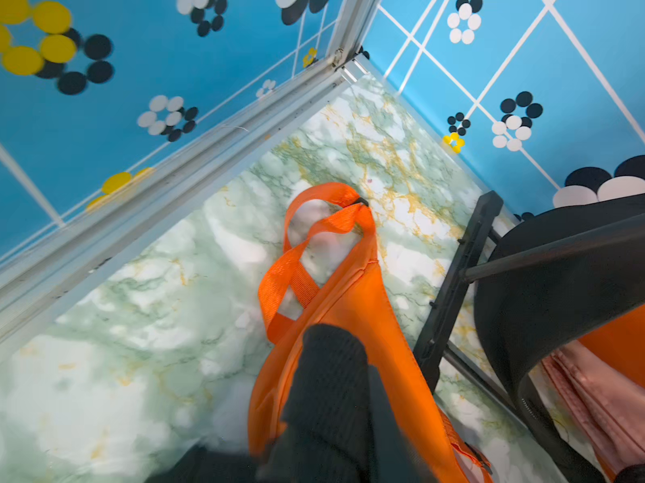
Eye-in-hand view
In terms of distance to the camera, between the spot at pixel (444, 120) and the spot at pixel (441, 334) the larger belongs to the spot at pixel (444, 120).
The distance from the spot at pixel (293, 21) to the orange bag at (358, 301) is 31.7 cm.
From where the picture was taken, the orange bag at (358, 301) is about 27.2 cm away.
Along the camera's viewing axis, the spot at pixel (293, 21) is 32.1 cm out.
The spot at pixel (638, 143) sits 28.7 cm from the camera.
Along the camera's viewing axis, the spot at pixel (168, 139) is 31.0 cm out.
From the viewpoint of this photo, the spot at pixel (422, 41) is 36.9 cm away.
